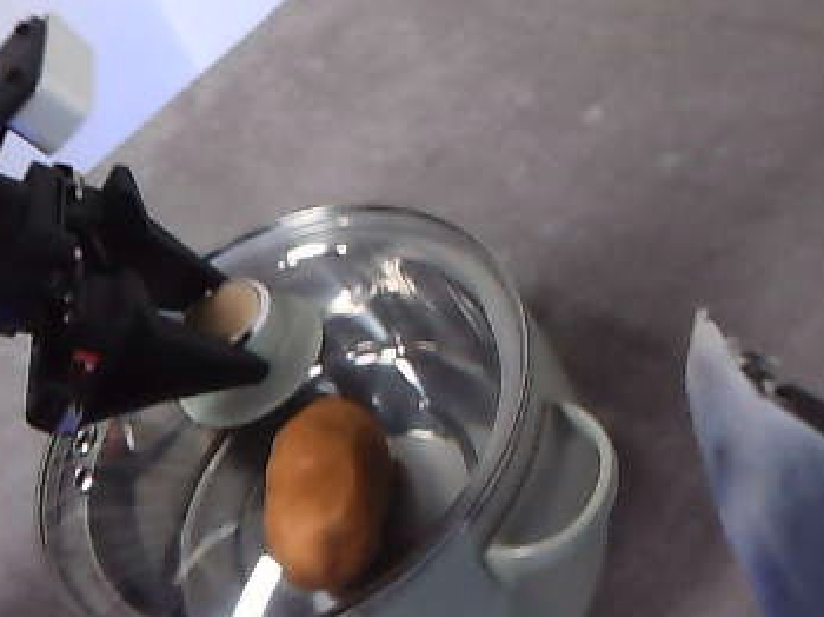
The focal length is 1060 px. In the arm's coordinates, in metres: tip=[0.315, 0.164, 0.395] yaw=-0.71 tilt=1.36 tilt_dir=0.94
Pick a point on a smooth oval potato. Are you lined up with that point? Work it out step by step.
Smooth oval potato: pixel (330, 488)
Spot straight below the gripper: below the image
Offset right in the image ≈ -0.086 m
Offset up in the image ≈ 0.189 m
Image right, in the arm's axes = (cos(yaw), sin(yaw)) = (cos(-0.71), sin(-0.71)) = (0.758, -0.652)
Image up, in the arm's axes = (-sin(yaw), cos(yaw)) = (0.652, 0.758)
Move = offset right × image right + offset up × image up = -0.086 × (0.758, -0.652) + 0.189 × (0.652, 0.758) = (0.058, 0.199) m
Target = tip + move = (0.315, 0.164) + (0.058, 0.199) = (0.373, 0.363) m
Length of the move = √(0.058² + 0.199²) = 0.207 m
Lined up (within 0.02 m)? 0.207 ≥ 0.02, so no
